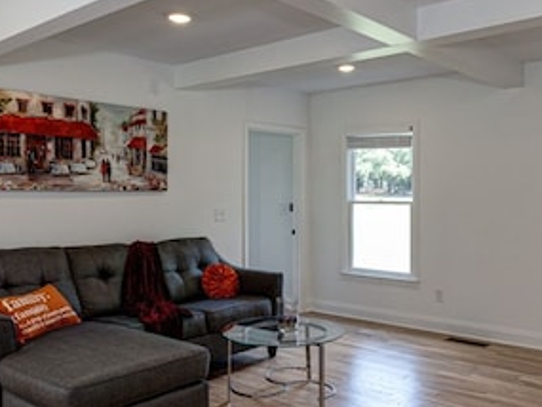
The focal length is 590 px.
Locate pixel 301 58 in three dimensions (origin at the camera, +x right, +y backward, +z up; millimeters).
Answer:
(211, -3953, 990)

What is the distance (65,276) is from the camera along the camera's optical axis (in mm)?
3957

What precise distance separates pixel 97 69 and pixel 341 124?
2503 millimetres

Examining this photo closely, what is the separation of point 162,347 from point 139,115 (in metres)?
2.23

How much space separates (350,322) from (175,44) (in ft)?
10.1

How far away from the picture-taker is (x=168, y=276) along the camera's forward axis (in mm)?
4458

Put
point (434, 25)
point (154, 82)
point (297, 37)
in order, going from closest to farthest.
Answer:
point (434, 25) → point (297, 37) → point (154, 82)

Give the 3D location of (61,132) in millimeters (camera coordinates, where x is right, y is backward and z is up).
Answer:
(-1448, -4189, 504)

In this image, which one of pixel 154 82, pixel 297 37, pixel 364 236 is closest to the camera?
pixel 297 37

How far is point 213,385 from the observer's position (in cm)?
398

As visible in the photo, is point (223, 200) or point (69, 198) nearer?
point (69, 198)

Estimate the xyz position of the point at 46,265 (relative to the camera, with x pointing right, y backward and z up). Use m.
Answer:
(-1.43, -3.90, -0.39)

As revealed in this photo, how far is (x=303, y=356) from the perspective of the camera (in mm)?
4617

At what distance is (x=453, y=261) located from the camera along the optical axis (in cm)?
519

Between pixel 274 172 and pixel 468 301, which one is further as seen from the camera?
pixel 274 172

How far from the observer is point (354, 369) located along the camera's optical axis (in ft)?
13.8

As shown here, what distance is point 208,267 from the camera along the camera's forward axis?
186 inches

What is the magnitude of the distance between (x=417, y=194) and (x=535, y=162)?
3.60 ft

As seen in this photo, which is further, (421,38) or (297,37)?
(297,37)

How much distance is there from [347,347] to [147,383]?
92.6 inches

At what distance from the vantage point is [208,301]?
174 inches

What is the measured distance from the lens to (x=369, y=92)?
568 centimetres

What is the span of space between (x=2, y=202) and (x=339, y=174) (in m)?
3.17
